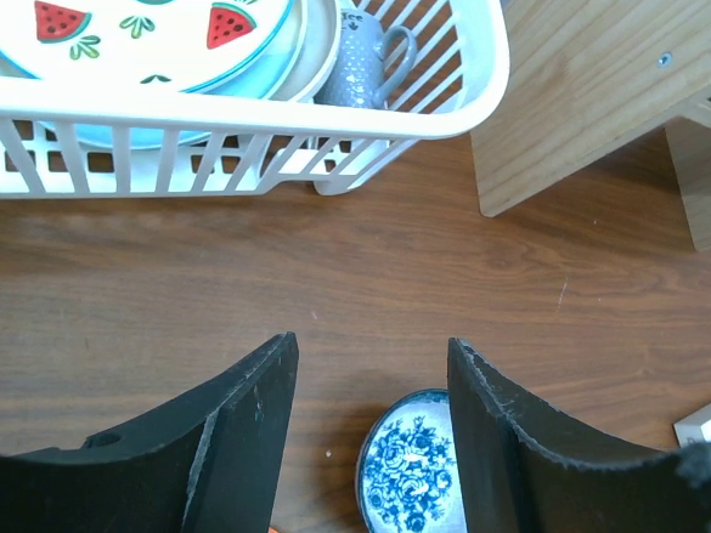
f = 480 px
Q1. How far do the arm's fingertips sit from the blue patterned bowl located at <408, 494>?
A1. 25.4 centimeters

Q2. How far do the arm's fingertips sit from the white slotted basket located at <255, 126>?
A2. 12.4 centimeters

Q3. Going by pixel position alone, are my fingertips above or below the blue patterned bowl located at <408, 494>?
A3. above

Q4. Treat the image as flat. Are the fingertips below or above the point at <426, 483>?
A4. above

